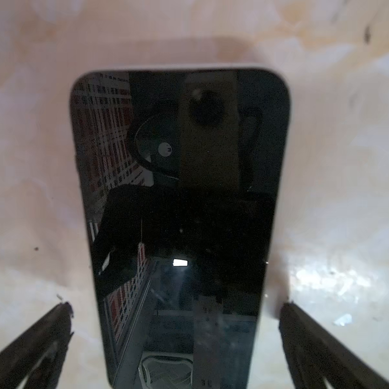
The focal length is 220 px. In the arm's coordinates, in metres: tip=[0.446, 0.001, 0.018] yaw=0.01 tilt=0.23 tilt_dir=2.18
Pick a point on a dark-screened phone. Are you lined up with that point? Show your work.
Dark-screened phone: pixel (179, 202)
Where the gripper would land: (175, 302)
Offset right in the image ≈ 0.002 m
Offset up in the image ≈ 0.046 m
Image right, in the arm's axes = (cos(yaw), sin(yaw)) = (cos(0.01), sin(0.01)) = (1.000, 0.010)
Image up, in the arm's axes = (-sin(yaw), cos(yaw)) = (-0.010, 1.000)
Move = offset right * image right + offset up * image up = 0.002 * (1.000, 0.010) + 0.046 * (-0.010, 1.000) = (0.002, 0.046) m
Target = tip + move = (0.446, 0.001) + (0.002, 0.046) = (0.448, 0.047) m
Distance to move = sqrt(0.002^2 + 0.046^2) = 0.046 m
Lined up (within 0.02 m)? 0.046 >= 0.02, so no
